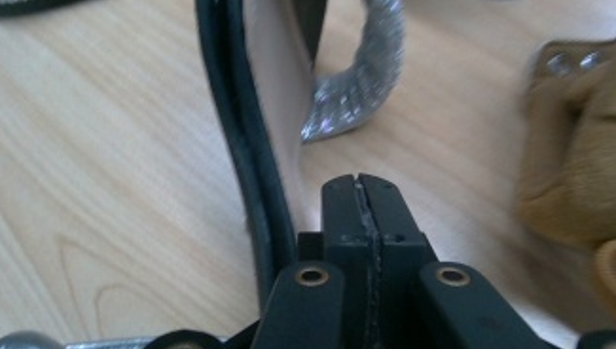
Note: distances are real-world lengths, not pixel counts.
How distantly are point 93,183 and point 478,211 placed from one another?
6.30 inches

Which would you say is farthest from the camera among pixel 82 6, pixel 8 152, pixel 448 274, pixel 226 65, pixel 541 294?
pixel 82 6

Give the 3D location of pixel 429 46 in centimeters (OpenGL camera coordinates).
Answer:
(5.9, 6.2, -19.9)

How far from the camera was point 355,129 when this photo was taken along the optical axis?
18.0cm

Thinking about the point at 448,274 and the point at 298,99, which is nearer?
the point at 448,274

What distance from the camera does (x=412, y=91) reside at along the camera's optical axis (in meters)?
0.187

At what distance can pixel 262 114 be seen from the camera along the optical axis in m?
0.109

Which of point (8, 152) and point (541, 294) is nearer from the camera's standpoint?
point (541, 294)

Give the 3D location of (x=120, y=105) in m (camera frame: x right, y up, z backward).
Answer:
(-0.088, 0.033, -0.198)

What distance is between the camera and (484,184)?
0.163 m

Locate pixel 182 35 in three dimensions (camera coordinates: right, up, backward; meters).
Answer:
(-0.064, 0.072, -0.217)

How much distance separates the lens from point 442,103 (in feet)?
0.600

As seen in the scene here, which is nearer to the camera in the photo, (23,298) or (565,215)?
(565,215)

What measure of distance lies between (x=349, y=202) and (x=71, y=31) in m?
0.206

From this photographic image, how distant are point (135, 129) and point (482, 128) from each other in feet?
0.506

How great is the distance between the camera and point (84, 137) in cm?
19.1

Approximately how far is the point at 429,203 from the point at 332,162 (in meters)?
0.043

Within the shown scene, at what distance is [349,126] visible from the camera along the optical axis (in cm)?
17.6

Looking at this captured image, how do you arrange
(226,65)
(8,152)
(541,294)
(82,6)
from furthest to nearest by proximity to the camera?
1. (82,6)
2. (8,152)
3. (541,294)
4. (226,65)

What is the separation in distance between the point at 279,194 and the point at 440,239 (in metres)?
0.085

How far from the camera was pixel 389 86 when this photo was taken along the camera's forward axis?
6.30 inches

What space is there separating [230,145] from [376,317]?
5.7 cm

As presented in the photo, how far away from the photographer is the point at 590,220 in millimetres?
103
